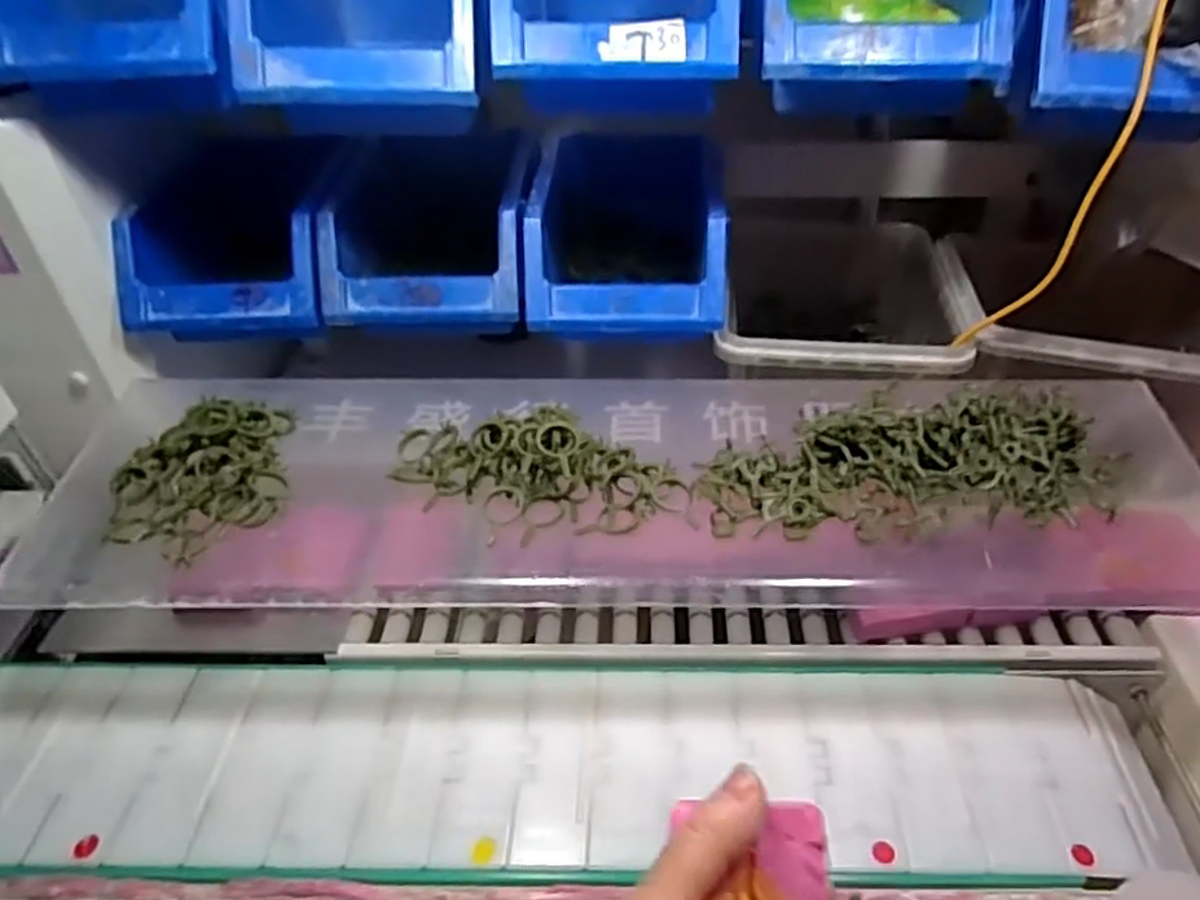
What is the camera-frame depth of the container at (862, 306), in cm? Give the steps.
Edges: (729, 299), (980, 309)
True size parallel to the image plane ≈ 18.5 cm
Size in pixels = √((980 − 729)² + (309 − 299)²) = 251 px
Focal length ≈ 800 px
Depth = focal length × true size ÷ size in pixels = 800 × 18.5 ÷ 251 = 59.0 cm
